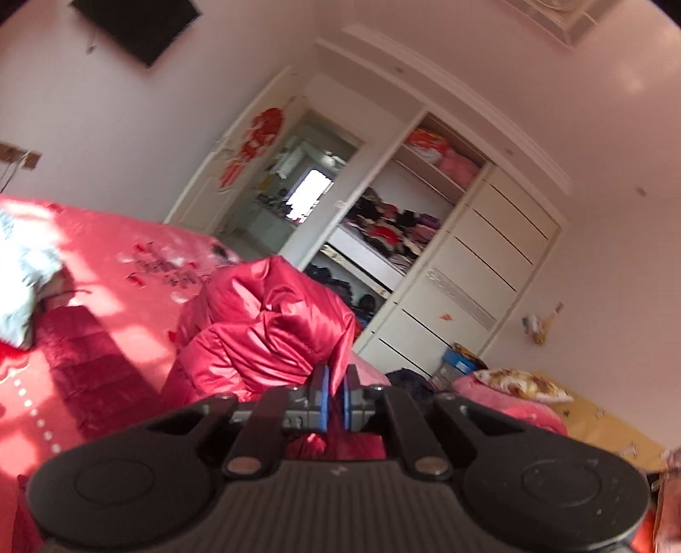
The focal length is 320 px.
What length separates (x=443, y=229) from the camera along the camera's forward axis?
2310 millimetres

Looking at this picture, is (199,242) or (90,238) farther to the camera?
(199,242)

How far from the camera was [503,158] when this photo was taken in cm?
217.4

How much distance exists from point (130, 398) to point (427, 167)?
2559 millimetres

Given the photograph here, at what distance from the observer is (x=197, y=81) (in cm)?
147.5

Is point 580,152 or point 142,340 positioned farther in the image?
point 580,152

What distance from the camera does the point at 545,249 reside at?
225.5 cm

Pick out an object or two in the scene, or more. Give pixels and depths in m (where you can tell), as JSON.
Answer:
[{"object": "red jacket", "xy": [264, 340]}, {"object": "pillow", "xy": [519, 383], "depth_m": 1.093}]

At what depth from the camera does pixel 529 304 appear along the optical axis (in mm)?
2154

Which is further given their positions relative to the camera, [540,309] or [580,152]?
[540,309]

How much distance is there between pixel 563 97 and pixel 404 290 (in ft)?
5.907

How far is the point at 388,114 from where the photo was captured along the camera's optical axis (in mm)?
2671

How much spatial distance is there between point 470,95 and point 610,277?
1.583 metres

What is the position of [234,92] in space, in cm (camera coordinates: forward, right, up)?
(186.4, -76.4, 148.2)

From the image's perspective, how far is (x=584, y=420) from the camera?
1.003 metres

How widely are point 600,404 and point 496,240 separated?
1.561 metres

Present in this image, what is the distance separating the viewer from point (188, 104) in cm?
157.8

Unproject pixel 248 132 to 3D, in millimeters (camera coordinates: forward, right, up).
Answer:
(2280, -748, 1344)
